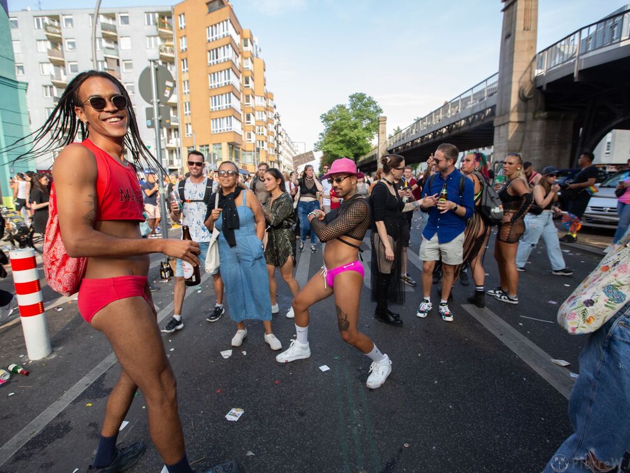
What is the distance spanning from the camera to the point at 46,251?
1646mm

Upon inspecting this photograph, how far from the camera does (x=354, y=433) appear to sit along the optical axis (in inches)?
96.0

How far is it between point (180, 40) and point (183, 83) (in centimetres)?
540

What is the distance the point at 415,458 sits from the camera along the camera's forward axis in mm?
2205

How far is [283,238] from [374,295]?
4.71 ft

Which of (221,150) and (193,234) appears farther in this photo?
(221,150)

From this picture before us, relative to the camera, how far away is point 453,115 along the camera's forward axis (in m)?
21.6

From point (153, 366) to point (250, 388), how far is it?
4.93 feet

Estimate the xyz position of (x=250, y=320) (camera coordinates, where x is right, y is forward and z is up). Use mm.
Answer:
(-880, 4655, -1150)

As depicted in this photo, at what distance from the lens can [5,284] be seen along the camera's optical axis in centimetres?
636

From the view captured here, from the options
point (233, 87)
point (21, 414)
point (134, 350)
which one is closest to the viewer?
point (134, 350)

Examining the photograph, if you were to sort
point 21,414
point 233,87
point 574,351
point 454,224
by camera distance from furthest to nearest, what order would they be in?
1. point 233,87
2. point 454,224
3. point 574,351
4. point 21,414

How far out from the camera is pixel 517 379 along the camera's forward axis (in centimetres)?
306

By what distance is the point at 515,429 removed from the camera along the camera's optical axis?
8.04 ft

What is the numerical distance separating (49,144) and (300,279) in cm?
469

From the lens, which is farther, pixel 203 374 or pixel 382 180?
pixel 382 180

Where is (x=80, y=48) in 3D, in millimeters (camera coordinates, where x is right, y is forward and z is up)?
(-29293, 42370, 23435)

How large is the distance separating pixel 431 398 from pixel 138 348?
2311mm

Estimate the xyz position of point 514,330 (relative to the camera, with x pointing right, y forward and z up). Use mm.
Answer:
(2419, 4090, -1141)

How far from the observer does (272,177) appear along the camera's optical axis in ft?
14.8

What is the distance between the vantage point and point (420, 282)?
614cm

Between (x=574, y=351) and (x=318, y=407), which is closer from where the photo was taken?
(x=318, y=407)

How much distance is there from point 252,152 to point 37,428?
172ft
